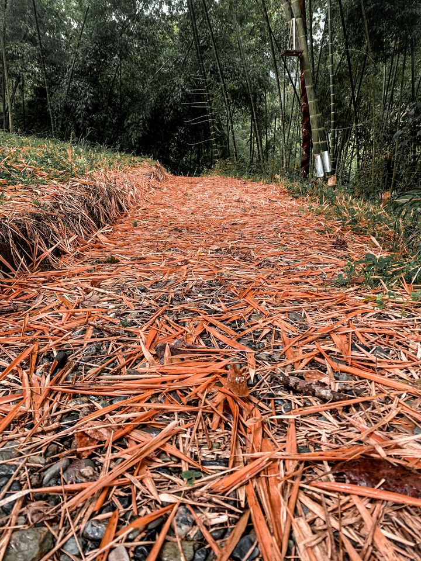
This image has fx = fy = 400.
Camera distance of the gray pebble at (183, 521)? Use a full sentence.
The gray pebble at (183, 521) sits 35.4 cm from the camera.
